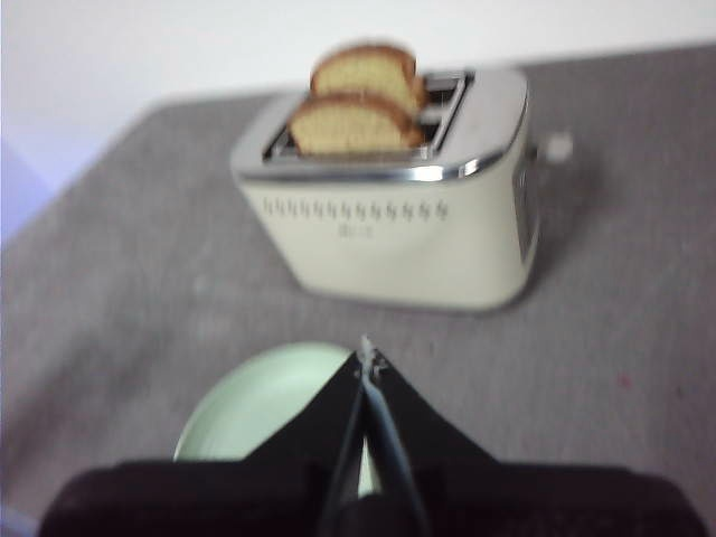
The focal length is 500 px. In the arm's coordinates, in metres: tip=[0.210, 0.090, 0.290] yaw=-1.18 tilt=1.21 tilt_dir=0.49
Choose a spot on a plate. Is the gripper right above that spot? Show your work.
Plate: pixel (270, 392)
Where the gripper would land: below the picture
Error right in the picture: about -0.162 m
Error up in the picture: about 0.188 m
Picture right, in the arm's axes = (cos(yaw), sin(yaw)) = (cos(-1.18), sin(-1.18)) = (0.381, -0.925)
Picture up, in the arm's axes = (-sin(yaw), cos(yaw)) = (0.925, 0.381)
Move = error right * picture right + error up * picture up = -0.162 * (0.381, -0.925) + 0.188 * (0.925, 0.381) = (0.112, 0.221) m
Goal = tip + move = (0.210, 0.090) + (0.112, 0.221) = (0.322, 0.311) m
Distance to move = sqrt(0.112^2 + 0.221^2) = 0.248 m
Lined up (within 0.02 m)? 0.248 >= 0.02, so no
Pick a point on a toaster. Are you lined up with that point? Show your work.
Toaster: pixel (403, 239)
Where the gripper would land: below the picture
Error right in the picture: about -0.009 m
Error up in the picture: about 0.235 m
Picture right, in the arm's axes = (cos(yaw), sin(yaw)) = (cos(-1.18), sin(-1.18)) = (0.381, -0.925)
Picture up, in the arm's axes = (-sin(yaw), cos(yaw)) = (0.925, 0.381)
Move = error right * picture right + error up * picture up = -0.009 * (0.381, -0.925) + 0.235 * (0.925, 0.381) = (0.214, 0.098) m
Goal = tip + move = (0.210, 0.090) + (0.214, 0.098) = (0.424, 0.188) m
Distance to move = sqrt(0.214^2 + 0.098^2) = 0.235 m
Lined up (within 0.02 m)? 0.235 >= 0.02, so no
